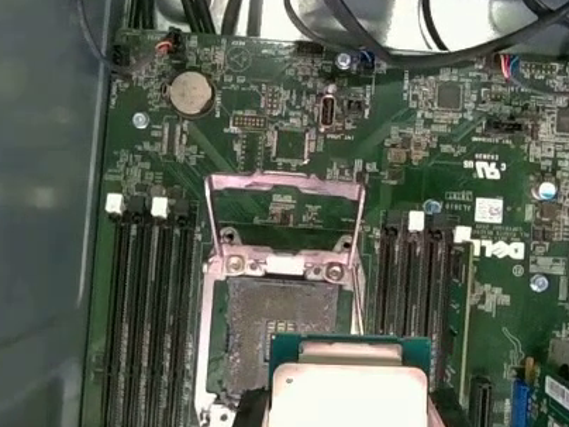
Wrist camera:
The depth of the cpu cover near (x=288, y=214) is 27 centimeters.
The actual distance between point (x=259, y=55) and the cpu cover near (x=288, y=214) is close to 8 centimeters.
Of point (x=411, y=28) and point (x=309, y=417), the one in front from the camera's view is point (x=309, y=417).
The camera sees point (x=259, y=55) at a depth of 27 centimeters.
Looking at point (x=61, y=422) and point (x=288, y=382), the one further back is point (x=61, y=422).
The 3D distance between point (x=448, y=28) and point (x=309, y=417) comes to 21 centimeters.
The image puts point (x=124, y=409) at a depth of 27 centimeters.
